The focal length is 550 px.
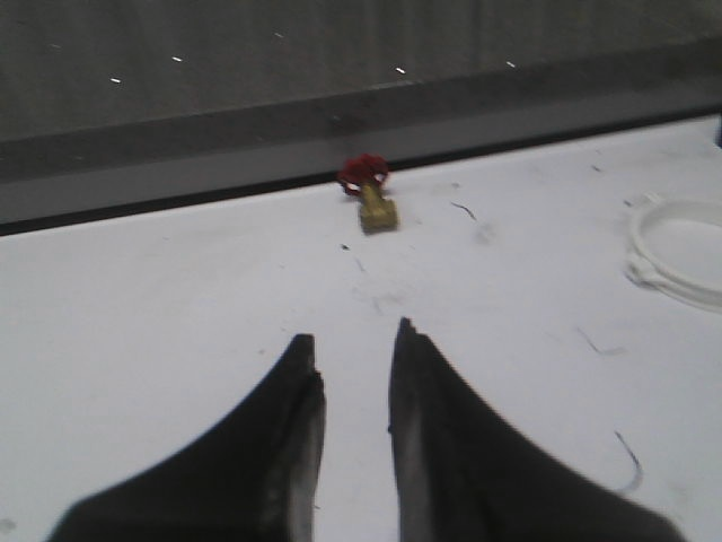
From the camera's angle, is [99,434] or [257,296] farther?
[257,296]

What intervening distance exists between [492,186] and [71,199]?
0.418 meters

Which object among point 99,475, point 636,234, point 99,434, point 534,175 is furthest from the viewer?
point 534,175

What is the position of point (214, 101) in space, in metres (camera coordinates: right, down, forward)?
(-0.141, -0.139, 0.533)

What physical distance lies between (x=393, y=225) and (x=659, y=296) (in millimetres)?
223

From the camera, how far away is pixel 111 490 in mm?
63

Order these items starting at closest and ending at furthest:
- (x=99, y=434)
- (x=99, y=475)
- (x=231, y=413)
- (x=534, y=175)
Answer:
(x=231, y=413) → (x=99, y=475) → (x=99, y=434) → (x=534, y=175)

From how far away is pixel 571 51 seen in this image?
56.8 cm

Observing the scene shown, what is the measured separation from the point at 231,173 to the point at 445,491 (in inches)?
20.60

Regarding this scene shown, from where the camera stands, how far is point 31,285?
1.597ft

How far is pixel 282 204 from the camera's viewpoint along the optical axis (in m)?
0.565

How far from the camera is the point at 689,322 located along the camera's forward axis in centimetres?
40.3

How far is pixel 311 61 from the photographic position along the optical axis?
1.972 ft

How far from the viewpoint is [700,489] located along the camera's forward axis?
0.306 m

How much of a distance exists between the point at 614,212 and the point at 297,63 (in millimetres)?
355

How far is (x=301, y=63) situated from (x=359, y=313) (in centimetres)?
30.4

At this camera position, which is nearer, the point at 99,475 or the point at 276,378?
the point at 276,378

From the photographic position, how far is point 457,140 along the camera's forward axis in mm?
598

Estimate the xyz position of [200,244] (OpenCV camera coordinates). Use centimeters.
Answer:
(-15.2, -0.1, 52.0)

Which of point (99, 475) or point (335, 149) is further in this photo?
point (335, 149)

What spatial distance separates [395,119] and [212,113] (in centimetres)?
18.0

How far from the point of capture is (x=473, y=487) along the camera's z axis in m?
0.067

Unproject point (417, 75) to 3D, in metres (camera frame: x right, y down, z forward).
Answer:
(0.056, -0.170, 0.552)
